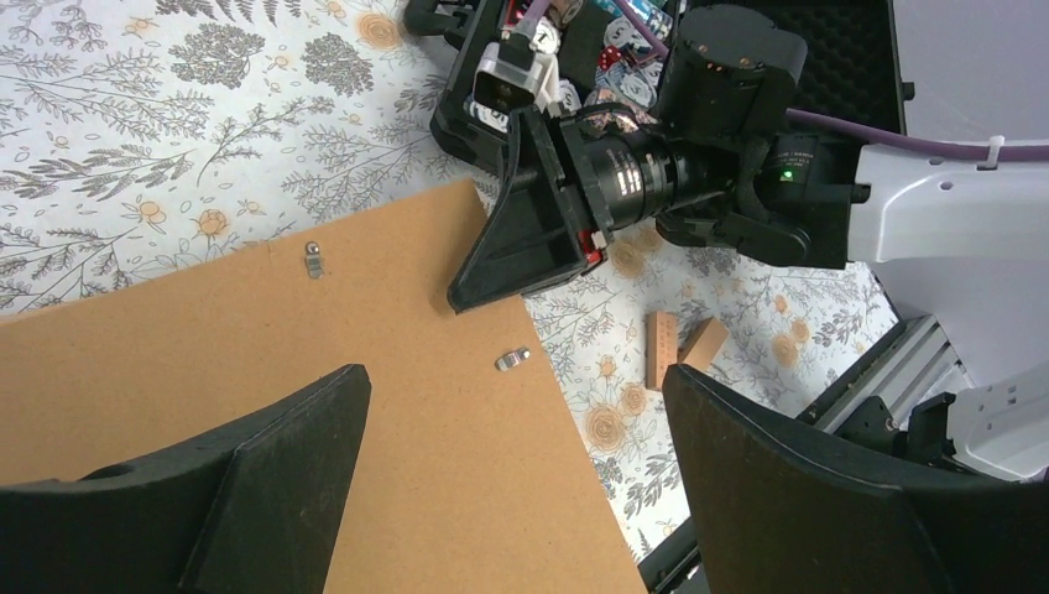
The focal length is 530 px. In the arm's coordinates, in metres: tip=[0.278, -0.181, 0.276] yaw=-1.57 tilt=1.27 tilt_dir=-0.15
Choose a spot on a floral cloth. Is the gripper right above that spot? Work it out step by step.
Floral cloth: pixel (213, 120)
Where the gripper would land: (364, 450)
Error right in the picture ≈ -0.137 m
Error up in the picture ≈ 0.234 m
Picture right, in the arm's axes = (cos(yaw), sin(yaw)) = (cos(-1.57), sin(-1.57)) = (0.001, -1.000)
Picture up, in the arm's axes = (-sin(yaw), cos(yaw)) = (1.000, 0.001)
Move = error right × picture right + error up × picture up = -0.137 × (0.001, -1.000) + 0.234 × (1.000, 0.001) = (0.234, 0.137) m
Goal = tip + move = (0.278, -0.181) + (0.234, 0.137) = (0.512, -0.044) m
Length of the move = √(0.234² + 0.137²) = 0.271 m
Lined up (within 0.02 m)? 0.271 ≥ 0.02, so no
